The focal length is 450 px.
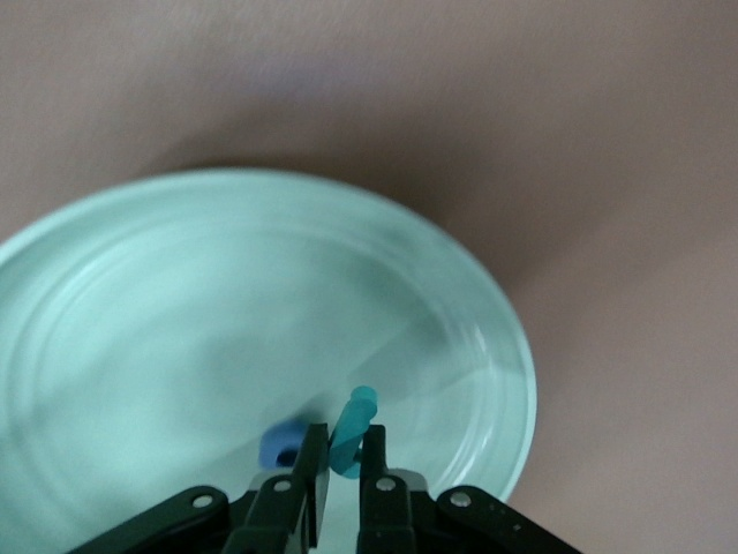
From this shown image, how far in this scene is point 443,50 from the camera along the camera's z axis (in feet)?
0.44

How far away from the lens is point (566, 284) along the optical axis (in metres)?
0.17

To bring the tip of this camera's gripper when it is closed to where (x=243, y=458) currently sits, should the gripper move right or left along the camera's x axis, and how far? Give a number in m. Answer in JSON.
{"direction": "left", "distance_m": 0.040}

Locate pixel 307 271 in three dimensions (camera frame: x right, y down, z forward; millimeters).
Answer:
(-22, -3, 148)

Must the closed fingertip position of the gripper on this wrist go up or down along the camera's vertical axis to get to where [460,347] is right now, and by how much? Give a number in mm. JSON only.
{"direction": "up", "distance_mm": 38}

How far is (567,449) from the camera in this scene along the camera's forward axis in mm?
210

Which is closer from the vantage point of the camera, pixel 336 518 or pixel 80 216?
pixel 80 216

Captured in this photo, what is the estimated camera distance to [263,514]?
0.337ft

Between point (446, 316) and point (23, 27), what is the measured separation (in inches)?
5.73

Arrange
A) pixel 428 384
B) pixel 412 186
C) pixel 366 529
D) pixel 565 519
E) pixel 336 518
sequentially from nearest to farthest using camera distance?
pixel 366 529 < pixel 412 186 < pixel 428 384 < pixel 336 518 < pixel 565 519

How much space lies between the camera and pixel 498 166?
151 mm

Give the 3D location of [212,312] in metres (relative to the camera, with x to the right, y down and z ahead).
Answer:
(-0.054, 0.010, 0.149)

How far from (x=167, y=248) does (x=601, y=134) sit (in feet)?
0.49

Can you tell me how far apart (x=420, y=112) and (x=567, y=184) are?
0.197 feet

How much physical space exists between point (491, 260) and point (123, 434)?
5.85 inches

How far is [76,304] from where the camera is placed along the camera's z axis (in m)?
0.14

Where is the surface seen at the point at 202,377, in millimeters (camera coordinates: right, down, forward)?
(-60, 34, 158)

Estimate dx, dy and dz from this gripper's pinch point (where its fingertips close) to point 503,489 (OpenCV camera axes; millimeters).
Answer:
(61, 19, 9)

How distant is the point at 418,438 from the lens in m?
0.18

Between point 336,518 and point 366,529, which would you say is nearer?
point 366,529

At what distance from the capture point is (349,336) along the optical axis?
160 millimetres

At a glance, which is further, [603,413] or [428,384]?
[603,413]

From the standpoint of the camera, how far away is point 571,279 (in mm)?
174

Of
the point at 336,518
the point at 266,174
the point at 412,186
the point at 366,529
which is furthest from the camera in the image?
the point at 336,518

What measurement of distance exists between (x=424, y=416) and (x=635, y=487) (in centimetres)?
13.7

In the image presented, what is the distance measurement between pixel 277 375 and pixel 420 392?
5.5 cm

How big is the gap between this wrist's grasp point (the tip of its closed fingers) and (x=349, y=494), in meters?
0.04
